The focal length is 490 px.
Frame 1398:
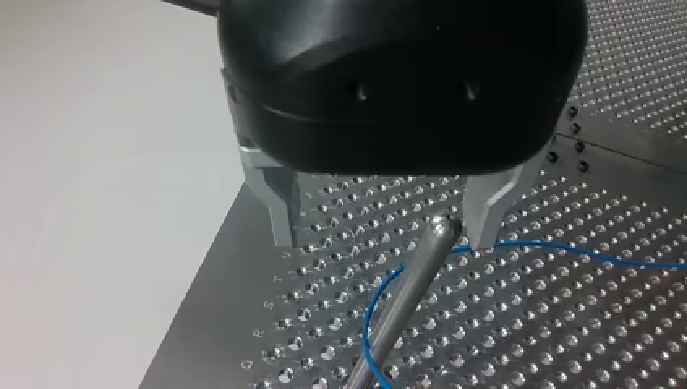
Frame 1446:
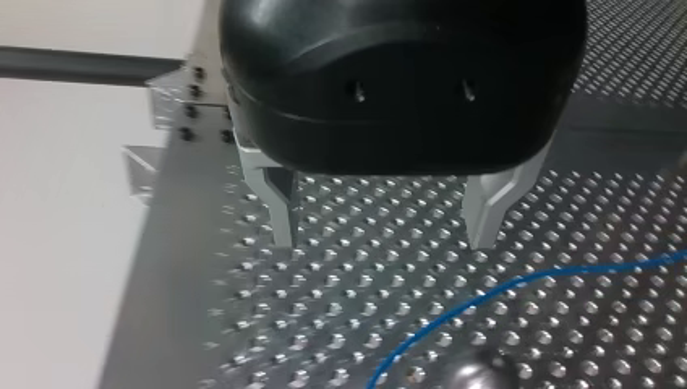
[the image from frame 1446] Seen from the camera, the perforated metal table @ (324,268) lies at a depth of 0.296m.
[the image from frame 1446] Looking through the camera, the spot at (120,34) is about 0.486m away.
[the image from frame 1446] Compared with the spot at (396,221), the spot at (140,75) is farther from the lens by 0.140m.
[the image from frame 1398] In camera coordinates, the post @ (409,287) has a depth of 0.191m.
